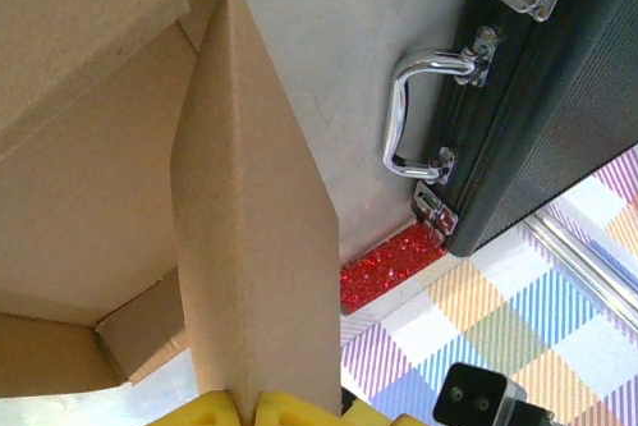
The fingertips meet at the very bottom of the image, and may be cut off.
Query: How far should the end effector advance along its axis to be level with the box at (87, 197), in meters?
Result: I'd say 0.102 m.
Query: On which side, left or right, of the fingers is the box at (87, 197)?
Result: Left.
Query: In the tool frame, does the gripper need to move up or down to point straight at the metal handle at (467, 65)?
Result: You'd move up.
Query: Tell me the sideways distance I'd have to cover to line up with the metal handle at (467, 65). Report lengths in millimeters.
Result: Just about 107 mm to the right.
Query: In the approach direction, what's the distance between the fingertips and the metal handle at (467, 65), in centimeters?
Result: Close to 18.4 cm.
